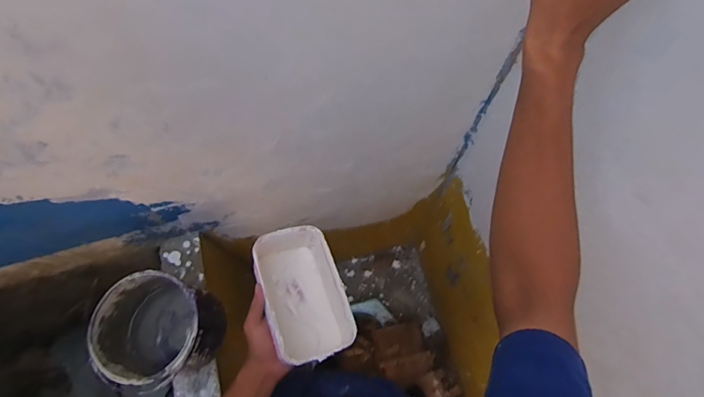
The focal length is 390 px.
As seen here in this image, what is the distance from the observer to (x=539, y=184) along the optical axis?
336 millimetres

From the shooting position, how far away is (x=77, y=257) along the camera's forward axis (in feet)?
2.831

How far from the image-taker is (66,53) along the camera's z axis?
38.4 centimetres

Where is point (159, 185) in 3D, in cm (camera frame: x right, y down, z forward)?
(-33.2, -2.2, 68.0)

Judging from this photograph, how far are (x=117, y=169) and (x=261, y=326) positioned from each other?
322mm

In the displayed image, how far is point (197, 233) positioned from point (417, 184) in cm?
54.1

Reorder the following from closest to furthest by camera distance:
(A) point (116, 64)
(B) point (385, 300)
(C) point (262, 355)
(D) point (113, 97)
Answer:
(A) point (116, 64) → (D) point (113, 97) → (C) point (262, 355) → (B) point (385, 300)

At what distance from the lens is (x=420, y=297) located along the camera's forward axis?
5.176 ft

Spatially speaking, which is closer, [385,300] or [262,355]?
[262,355]

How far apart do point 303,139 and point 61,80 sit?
32.7cm

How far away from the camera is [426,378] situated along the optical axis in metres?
1.399

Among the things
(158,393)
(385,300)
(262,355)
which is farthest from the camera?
(385,300)

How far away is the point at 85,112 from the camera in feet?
1.544

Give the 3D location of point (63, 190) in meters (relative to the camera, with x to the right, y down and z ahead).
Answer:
(-0.445, -0.012, 0.608)

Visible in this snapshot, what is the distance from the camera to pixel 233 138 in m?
0.598

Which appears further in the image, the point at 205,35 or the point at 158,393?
the point at 158,393

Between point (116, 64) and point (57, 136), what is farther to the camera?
point (57, 136)

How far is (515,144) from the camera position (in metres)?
0.349

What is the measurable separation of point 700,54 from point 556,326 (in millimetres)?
254

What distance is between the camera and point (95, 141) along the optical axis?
522 mm

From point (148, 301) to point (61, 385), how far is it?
33.55 inches

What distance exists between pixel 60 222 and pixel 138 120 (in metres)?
0.458

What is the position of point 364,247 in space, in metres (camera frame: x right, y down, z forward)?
(0.053, 0.201, 1.619)
